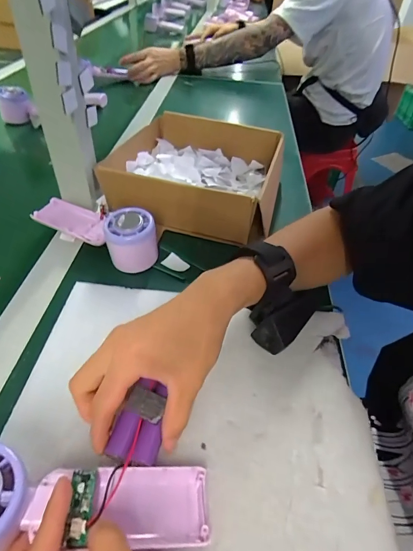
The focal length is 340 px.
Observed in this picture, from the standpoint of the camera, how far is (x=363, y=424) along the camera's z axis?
0.280 meters

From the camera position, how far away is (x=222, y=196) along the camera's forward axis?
15.31 inches

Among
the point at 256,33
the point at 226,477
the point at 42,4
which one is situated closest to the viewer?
the point at 226,477

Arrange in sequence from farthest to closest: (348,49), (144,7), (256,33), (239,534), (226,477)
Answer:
(144,7)
(348,49)
(256,33)
(226,477)
(239,534)

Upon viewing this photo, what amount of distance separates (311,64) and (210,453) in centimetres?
129.7

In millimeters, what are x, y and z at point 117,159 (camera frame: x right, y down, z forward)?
(-127, -165, 475)

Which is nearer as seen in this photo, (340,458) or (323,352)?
(340,458)

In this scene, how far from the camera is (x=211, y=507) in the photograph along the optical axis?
237 millimetres

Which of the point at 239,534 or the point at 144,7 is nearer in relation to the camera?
the point at 239,534

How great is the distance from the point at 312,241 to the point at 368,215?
2.10 inches

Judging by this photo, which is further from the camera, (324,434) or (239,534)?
(324,434)

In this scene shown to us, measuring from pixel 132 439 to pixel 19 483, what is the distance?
0.247 ft

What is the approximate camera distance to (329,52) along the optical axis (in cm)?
109.9

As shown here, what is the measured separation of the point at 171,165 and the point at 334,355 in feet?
1.159

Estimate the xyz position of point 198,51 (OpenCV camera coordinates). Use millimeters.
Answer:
(-23, -607, 903)

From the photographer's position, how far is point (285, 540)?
8.93 inches

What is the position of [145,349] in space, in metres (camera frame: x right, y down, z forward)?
(-0.042, 0.051, 0.236)

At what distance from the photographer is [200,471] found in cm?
24.3

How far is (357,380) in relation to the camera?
1.267 feet

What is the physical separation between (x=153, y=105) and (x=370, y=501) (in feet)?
3.661

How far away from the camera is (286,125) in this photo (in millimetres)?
946

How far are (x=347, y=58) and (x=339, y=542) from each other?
1212 millimetres

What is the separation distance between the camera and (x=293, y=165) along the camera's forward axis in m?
0.633
